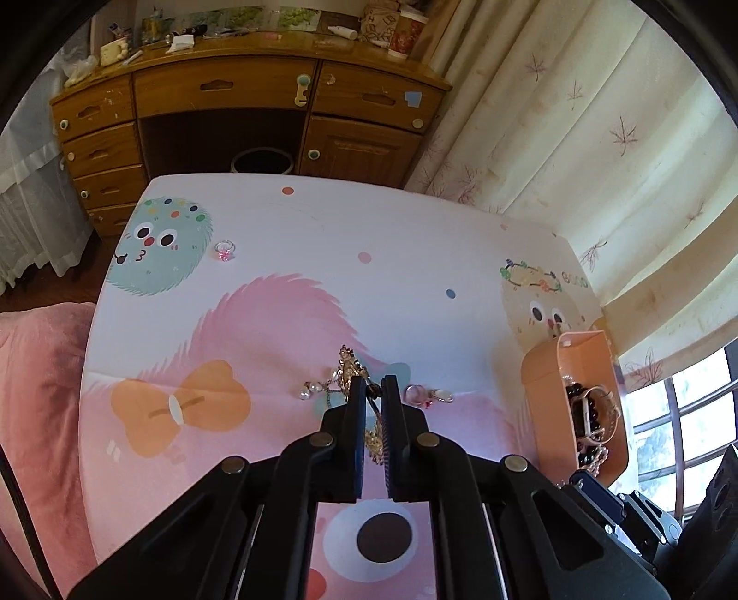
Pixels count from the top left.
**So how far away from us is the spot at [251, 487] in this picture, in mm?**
Roughly 64 mm from the viewpoint.

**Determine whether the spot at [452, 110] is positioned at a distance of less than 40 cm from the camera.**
no

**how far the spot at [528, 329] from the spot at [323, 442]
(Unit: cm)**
Roughly 28.4 cm.

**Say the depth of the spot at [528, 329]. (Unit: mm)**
It's 284 mm away.

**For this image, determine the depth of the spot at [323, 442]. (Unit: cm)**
That's 7.8 cm.

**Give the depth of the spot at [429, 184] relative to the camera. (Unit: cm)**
Roughly 72.4 cm.

